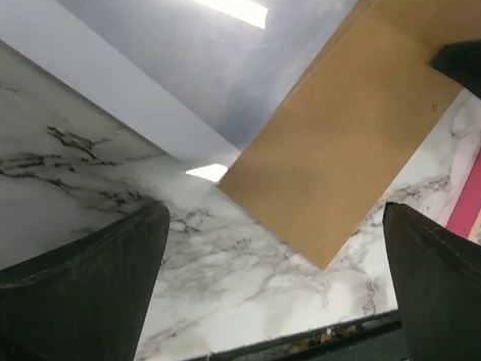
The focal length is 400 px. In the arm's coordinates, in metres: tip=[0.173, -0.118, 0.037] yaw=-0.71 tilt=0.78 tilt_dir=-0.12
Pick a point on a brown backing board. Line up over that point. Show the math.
Brown backing board: pixel (345, 131)
Spot straight below the gripper: (241, 186)
Gap right in the image ≈ 0.060 m
Gap up in the image ≈ 0.009 m
Image right, in the arm's axes = (cos(yaw), sin(yaw)) = (cos(-0.71), sin(-0.71)) = (0.758, -0.652)
Image up, in the arm's axes = (-sin(yaw), cos(yaw)) = (0.652, 0.758)
Move = gap right * image right + gap up * image up = 0.060 * (0.758, -0.652) + 0.009 * (0.652, 0.758) = (0.051, -0.032) m
Goal = tip + move = (0.173, -0.118) + (0.051, -0.032) = (0.224, -0.150) m
Length of the move = sqrt(0.051^2 + (-0.032)^2) = 0.060 m
Lined up before the move (within 0.02 m)? 0.060 >= 0.02, so no
